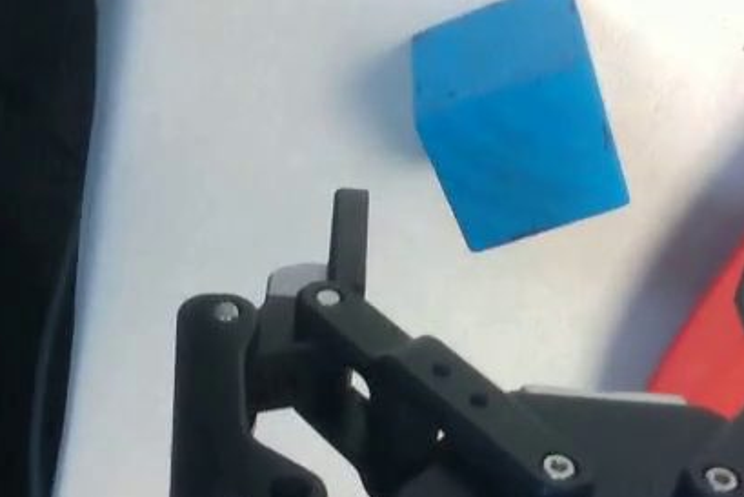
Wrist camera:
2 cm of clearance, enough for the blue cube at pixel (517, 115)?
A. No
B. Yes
A. No
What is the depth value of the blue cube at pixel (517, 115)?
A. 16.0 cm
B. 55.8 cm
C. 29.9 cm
C. 29.9 cm
